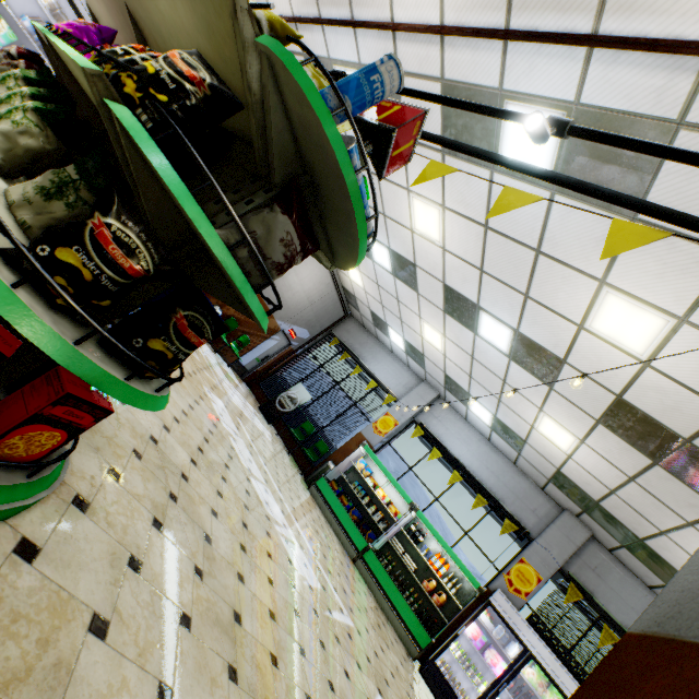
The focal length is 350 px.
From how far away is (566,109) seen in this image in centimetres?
348

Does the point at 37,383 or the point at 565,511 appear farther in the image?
the point at 565,511

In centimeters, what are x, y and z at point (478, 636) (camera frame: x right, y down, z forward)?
(268, 593, 723)

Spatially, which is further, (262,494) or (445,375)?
(445,375)

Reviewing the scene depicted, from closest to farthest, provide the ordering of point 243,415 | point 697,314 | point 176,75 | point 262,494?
point 176,75 → point 697,314 → point 262,494 → point 243,415

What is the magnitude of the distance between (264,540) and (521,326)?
5.11 meters

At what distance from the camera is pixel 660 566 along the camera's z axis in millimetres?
6918

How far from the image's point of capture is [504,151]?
4.30m

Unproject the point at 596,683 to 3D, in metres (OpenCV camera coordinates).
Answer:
(0.58, 0.79, 0.82)

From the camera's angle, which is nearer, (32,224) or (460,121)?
(32,224)

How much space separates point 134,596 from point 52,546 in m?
0.50

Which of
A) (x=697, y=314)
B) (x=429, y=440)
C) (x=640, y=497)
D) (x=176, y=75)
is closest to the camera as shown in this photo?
(x=176, y=75)

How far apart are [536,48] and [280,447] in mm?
9891

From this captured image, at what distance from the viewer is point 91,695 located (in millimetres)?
1284

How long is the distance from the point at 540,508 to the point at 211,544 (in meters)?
9.12

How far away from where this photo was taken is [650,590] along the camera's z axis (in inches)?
306

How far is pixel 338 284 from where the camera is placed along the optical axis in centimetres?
1291

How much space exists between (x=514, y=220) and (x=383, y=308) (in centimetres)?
627

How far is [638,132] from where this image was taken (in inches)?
123

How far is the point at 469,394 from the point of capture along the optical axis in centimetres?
953

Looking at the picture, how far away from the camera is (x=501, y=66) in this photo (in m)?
3.73

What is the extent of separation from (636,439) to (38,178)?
23.8ft

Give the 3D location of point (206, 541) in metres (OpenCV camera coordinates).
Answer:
(-1.14, 1.53, 2.79)
